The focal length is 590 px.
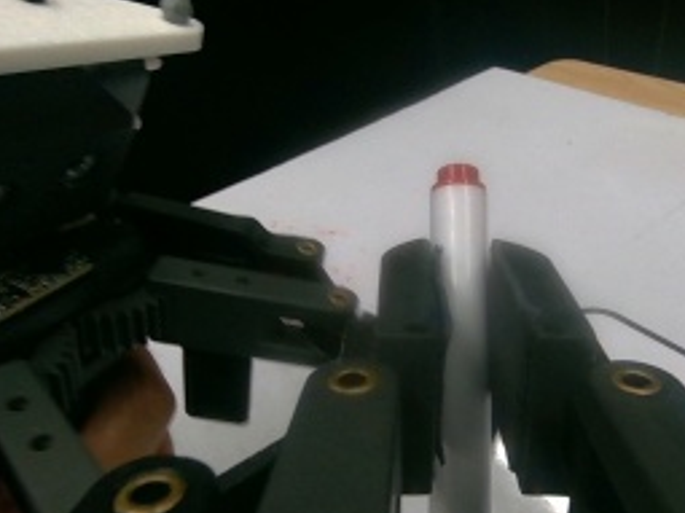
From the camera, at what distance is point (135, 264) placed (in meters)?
0.147

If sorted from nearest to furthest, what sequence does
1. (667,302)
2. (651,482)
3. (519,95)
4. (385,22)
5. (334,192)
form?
(651,482)
(667,302)
(334,192)
(519,95)
(385,22)

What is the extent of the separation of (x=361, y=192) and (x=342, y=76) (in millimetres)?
795

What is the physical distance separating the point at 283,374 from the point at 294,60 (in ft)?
2.983

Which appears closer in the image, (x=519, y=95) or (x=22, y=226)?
(x=22, y=226)

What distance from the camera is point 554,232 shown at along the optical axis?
347mm

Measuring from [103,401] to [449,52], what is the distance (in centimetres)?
123.2

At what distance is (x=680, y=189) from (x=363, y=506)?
1.233ft

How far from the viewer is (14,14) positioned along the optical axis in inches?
4.85

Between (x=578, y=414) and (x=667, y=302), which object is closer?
(x=578, y=414)

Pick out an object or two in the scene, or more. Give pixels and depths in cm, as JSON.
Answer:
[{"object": "marker", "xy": [460, 240], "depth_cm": 9.7}]

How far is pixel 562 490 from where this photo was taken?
0.252 feet

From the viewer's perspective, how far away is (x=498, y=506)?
214 mm

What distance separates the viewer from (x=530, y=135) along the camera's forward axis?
1.481ft

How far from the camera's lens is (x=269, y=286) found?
14.3cm

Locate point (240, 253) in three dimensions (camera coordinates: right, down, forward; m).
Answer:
(-0.026, -0.001, 0.158)

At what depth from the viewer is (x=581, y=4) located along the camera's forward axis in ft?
4.240

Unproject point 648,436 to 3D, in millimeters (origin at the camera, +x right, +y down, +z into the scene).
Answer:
(32, 19, 57)
